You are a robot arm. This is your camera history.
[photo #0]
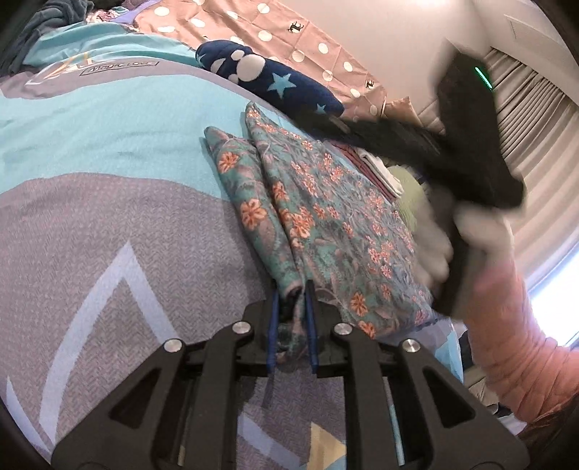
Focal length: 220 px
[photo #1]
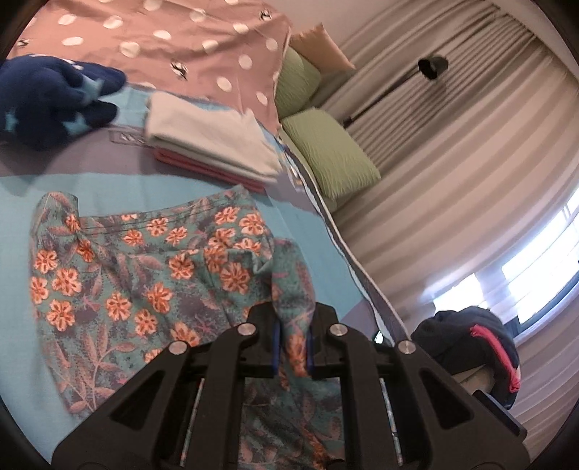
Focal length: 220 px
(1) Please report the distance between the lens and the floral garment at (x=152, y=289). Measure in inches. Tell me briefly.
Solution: Somewhere near 4.5 inches.
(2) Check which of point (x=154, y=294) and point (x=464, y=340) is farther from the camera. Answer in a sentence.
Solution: Point (x=464, y=340) is deeper.
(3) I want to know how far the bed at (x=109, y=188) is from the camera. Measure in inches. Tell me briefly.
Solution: 6.6 inches.
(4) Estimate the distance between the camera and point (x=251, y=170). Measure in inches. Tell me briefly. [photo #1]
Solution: 12.9 inches.
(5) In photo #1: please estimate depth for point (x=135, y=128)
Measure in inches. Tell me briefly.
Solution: About 9.7 inches from the camera.
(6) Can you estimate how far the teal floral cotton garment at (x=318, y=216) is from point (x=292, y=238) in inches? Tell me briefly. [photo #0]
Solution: approx 2.4 inches
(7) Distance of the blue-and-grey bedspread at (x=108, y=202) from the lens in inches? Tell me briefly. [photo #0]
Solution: Somewhere near 3.6 inches.
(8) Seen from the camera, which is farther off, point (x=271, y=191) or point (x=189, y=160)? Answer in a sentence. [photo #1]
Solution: Point (x=271, y=191) lies farther out.
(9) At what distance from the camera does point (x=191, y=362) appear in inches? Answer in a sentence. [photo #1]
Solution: The depth is 2.4 inches.
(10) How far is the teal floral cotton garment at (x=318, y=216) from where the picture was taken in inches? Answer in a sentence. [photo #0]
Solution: I'd estimate 7.6 inches.
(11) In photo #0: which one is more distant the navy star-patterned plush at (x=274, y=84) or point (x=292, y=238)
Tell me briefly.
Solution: Farther: the navy star-patterned plush at (x=274, y=84)
